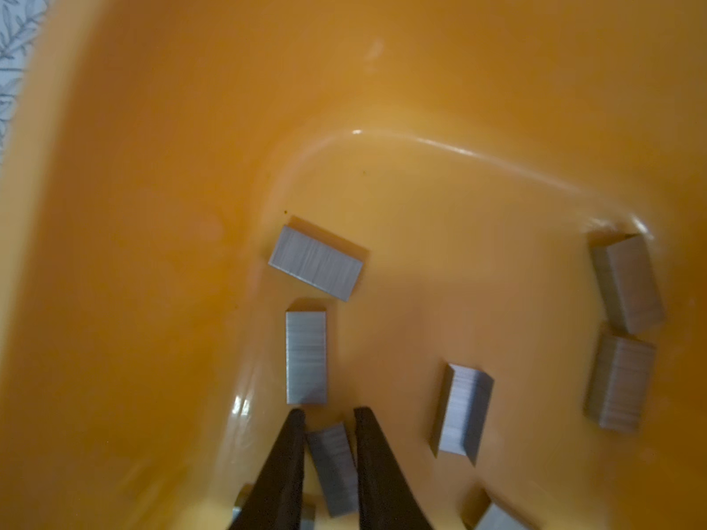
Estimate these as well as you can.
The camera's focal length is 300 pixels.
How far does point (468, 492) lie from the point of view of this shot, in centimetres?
10.3 centimetres

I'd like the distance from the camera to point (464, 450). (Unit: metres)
0.096 metres

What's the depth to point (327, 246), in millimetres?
89 millimetres

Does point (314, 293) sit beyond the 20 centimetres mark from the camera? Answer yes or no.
no

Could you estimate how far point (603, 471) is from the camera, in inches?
4.1 inches

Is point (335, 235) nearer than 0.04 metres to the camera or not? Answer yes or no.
no

